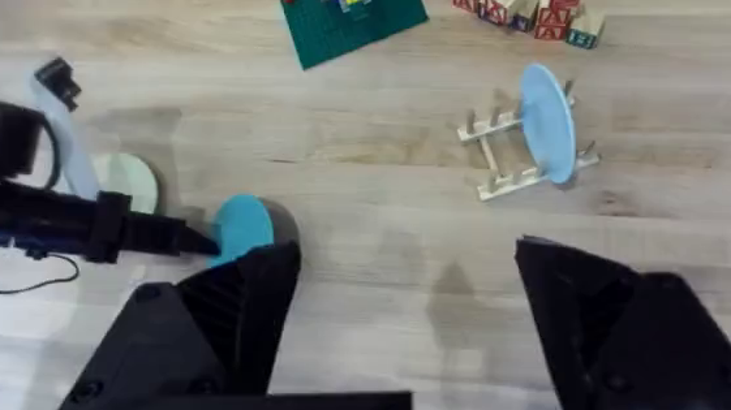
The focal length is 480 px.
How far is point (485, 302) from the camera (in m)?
0.49
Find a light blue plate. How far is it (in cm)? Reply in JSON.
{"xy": [547, 116], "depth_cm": 44.3}
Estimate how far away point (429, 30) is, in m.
0.56
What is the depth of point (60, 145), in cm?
43.1
